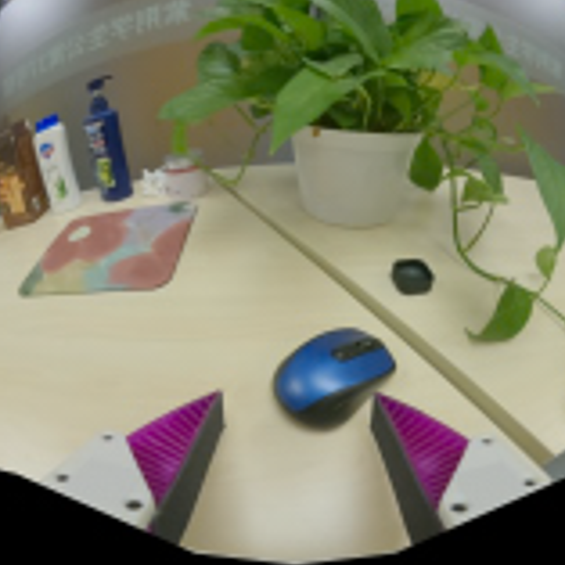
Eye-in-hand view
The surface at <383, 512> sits 150mm from the camera.
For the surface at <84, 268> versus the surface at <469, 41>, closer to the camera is the surface at <469, 41>.
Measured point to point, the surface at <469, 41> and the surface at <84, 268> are 540mm apart.
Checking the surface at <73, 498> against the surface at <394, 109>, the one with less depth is the surface at <73, 498>.
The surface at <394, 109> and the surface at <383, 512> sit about 372mm from each other.
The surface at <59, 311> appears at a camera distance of 299mm.
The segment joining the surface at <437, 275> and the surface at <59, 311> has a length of 439mm.
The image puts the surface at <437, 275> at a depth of 325mm.
